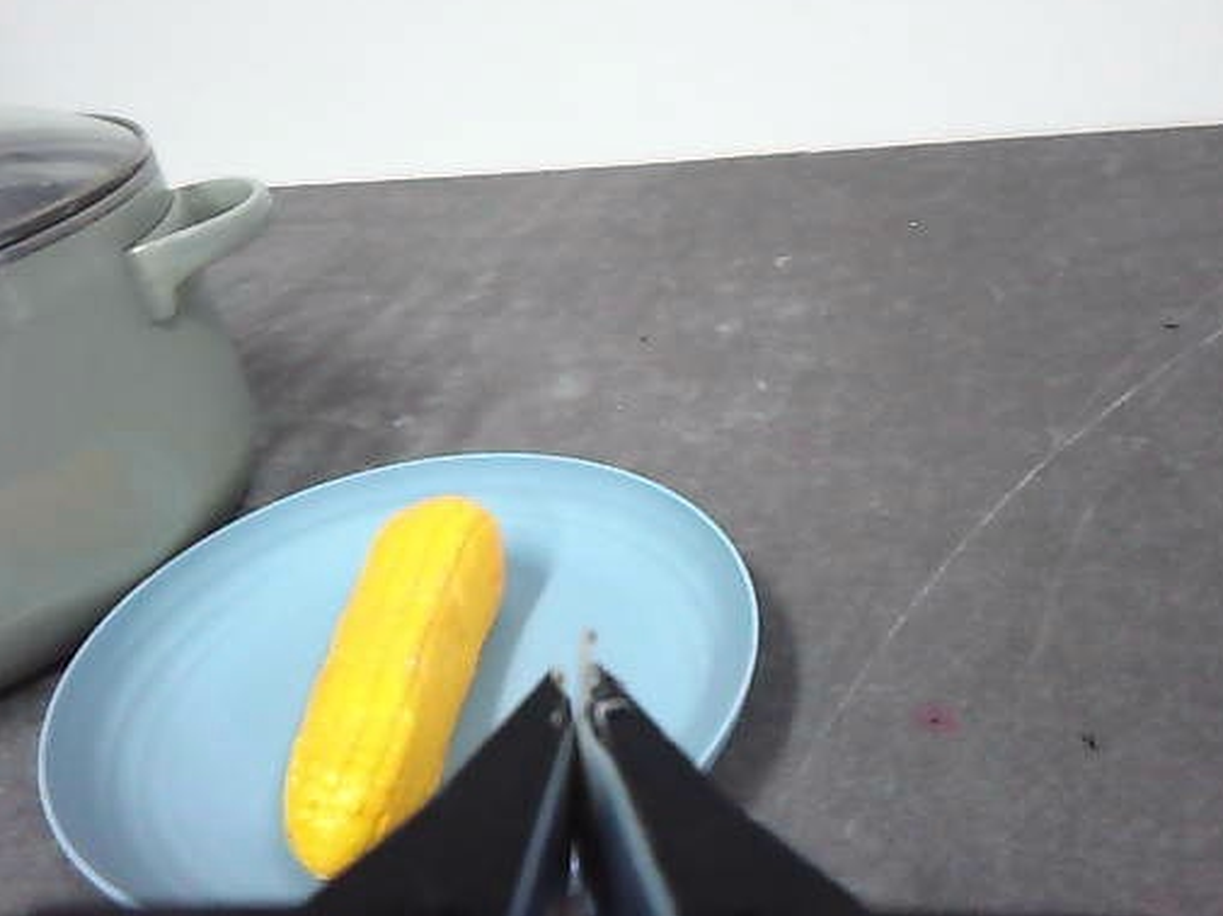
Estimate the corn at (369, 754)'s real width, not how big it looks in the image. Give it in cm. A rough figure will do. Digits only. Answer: 4
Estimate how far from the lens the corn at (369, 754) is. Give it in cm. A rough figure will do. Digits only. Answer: 26
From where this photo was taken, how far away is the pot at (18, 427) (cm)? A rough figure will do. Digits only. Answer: 32
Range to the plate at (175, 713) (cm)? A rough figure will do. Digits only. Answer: 33
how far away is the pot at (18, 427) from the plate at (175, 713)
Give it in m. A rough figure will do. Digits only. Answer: 0.10
